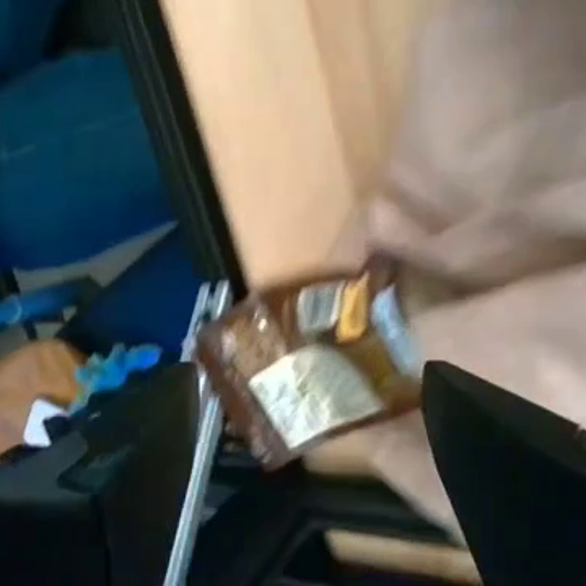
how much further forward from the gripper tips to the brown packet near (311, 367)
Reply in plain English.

Counting only the direction the gripper points, the brown packet near (311, 367) is ahead of the jaw tips by 0.128 meters.

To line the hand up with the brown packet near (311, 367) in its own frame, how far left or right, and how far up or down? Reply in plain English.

The alignment correction needed for the brown packet near (311, 367) in the tool frame is 0.008 meters right and 0.065 meters down.

